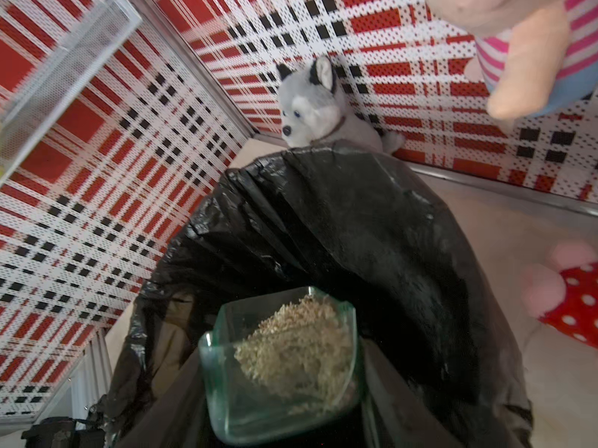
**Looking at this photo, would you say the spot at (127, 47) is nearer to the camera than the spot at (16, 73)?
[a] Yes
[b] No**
b

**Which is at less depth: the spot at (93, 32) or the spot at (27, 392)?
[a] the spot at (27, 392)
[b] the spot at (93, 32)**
b

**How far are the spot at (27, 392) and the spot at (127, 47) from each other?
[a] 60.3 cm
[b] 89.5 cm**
b

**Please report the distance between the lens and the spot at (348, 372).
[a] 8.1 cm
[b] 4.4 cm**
a

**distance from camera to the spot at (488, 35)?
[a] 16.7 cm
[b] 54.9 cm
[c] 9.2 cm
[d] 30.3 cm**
a

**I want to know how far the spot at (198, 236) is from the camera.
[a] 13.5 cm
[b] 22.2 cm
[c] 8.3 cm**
b

